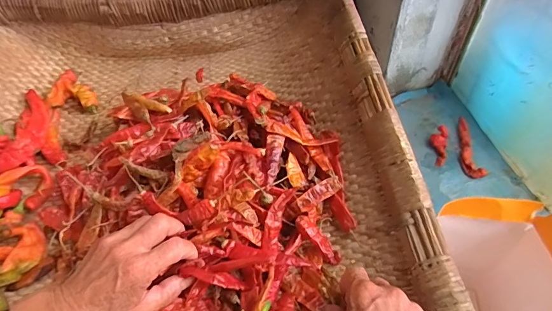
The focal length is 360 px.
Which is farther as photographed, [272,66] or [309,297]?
[272,66]

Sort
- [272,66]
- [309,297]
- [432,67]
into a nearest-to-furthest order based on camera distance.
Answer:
[309,297], [272,66], [432,67]

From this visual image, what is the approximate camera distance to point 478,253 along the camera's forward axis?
0.612 metres

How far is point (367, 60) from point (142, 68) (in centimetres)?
39.1

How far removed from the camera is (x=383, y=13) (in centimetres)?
91.6

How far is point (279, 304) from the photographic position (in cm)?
34.7

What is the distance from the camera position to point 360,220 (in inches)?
15.75

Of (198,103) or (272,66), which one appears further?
(272,66)

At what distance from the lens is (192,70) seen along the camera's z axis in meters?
0.612

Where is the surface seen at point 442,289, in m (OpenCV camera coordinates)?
(0.145, 0.116, 0.317)

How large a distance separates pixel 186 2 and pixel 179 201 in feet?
1.065

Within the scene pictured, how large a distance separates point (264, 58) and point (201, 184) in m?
0.294

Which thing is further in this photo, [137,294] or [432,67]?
[432,67]

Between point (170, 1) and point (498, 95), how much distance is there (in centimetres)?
78.9

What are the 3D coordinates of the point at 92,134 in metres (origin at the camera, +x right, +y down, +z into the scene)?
(-0.269, -0.031, 0.534)

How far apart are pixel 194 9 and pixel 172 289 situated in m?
0.412

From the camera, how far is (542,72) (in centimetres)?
74.8

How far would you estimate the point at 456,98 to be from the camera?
104.4 centimetres

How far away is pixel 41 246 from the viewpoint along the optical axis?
42.3 cm

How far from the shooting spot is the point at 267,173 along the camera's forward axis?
39.6 cm

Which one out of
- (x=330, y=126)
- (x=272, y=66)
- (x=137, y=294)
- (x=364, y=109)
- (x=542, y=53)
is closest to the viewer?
(x=137, y=294)

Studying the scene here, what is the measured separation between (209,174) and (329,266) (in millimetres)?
162

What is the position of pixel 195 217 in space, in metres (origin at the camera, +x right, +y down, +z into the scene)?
(-0.081, 0.062, 0.365)
